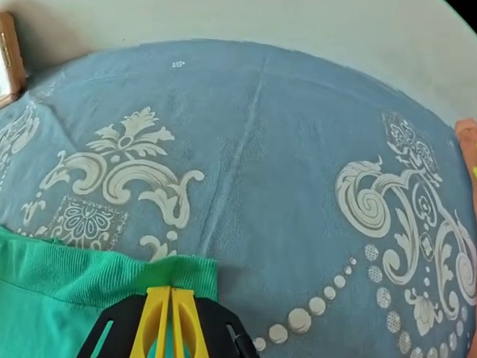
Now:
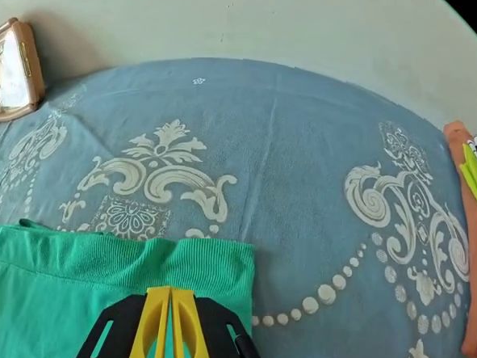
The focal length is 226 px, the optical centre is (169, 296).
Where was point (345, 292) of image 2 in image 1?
[324, 319]
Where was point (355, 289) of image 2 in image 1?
[337, 315]
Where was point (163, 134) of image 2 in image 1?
[130, 124]
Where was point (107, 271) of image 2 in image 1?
[55, 283]
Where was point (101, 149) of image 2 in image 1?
[66, 142]
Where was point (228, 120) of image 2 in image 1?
[203, 107]
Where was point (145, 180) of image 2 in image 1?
[105, 177]
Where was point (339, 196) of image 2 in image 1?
[328, 197]
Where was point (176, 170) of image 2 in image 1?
[138, 165]
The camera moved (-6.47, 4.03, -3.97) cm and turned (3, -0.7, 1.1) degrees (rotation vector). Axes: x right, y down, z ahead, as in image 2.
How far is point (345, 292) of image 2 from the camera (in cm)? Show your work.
Match in image 1: (324, 319)
Lens distortion: too large to triangulate
Depth ≈ 26.3 cm
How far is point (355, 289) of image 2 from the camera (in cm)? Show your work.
Match in image 1: (337, 315)
Lens distortion: too large to triangulate
Depth ≈ 25.9 cm
